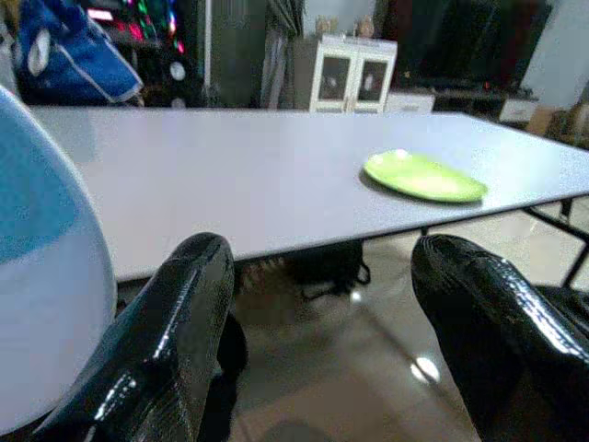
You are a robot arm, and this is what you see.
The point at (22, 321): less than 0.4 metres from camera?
yes
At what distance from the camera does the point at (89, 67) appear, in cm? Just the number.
92.2
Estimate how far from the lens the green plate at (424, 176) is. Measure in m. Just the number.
0.643
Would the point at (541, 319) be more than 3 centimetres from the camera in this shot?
yes
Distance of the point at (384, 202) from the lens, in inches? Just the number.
21.5
